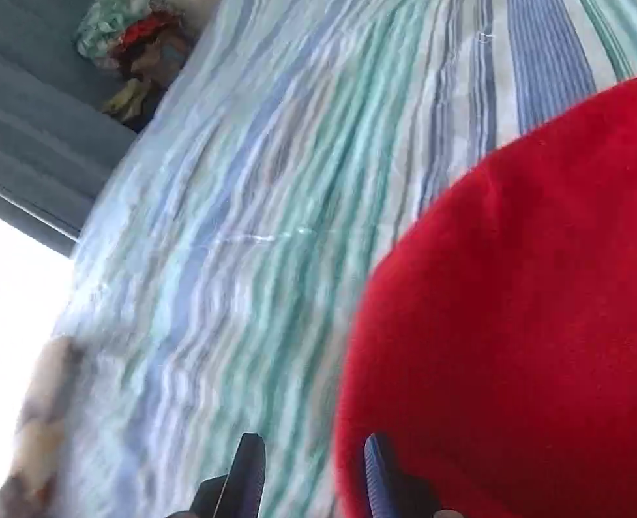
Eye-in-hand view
distance from camera to the red garment at (598,319) - 0.116 metres
the point at (591,459) camera distance - 0.093 metres
nearer item, the point at (113,155) vs the point at (146,261) - the point at (146,261)
how much farther the point at (334,168) is than the point at (471,188) - 0.117 metres
depth to the point at (596,263) - 0.126 metres
camera range to the point at (555,410) - 0.109 metres
